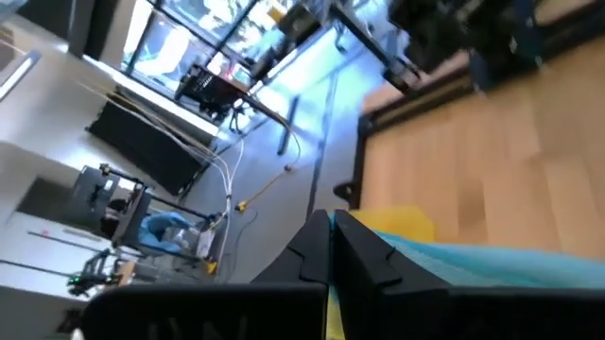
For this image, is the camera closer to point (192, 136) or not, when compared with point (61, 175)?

No

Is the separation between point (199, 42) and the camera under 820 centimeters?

Yes

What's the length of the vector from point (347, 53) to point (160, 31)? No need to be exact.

295 centimeters or so.

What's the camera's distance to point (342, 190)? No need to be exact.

About 81 centimeters from the camera.

